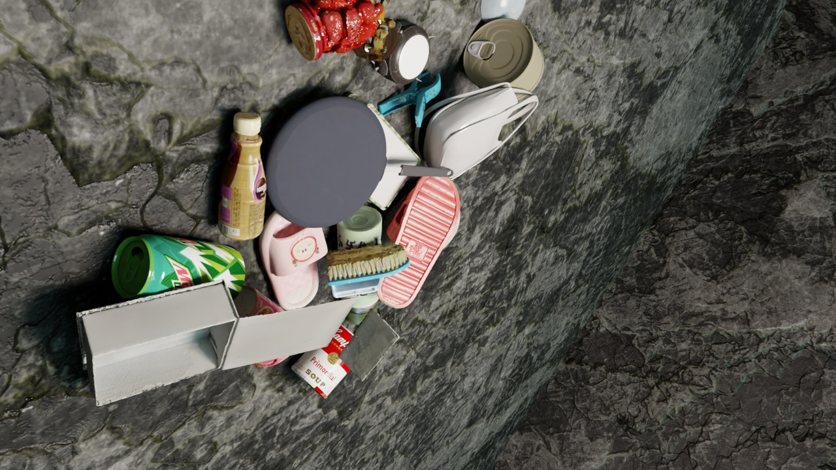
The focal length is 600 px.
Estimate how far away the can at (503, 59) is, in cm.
105.8
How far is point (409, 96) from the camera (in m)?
0.956
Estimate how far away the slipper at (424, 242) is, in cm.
105.0
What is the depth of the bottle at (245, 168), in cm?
77.7
